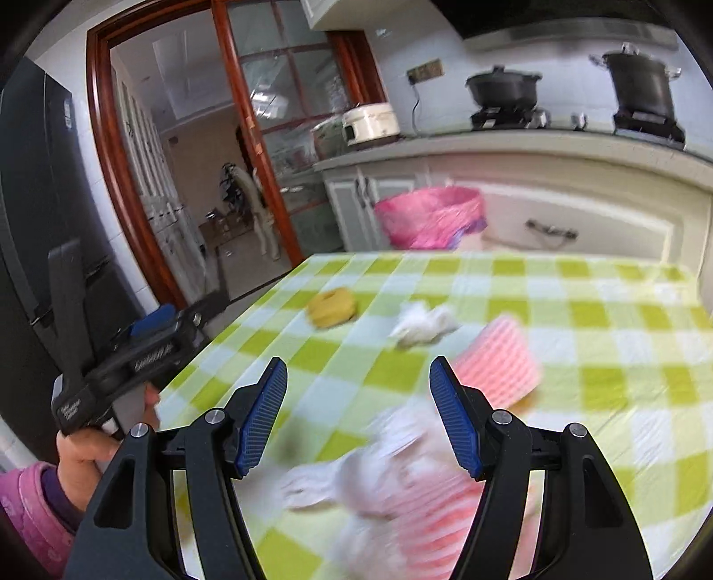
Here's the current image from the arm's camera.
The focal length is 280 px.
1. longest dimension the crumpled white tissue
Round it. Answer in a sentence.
The longest measurement of the crumpled white tissue is around 7 centimeters.
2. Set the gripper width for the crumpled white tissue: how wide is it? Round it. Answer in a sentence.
The width across the crumpled white tissue works out to 5 centimeters.
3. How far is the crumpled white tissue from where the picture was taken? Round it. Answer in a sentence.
As far as I can tell, the crumpled white tissue is 29 centimeters from the camera.
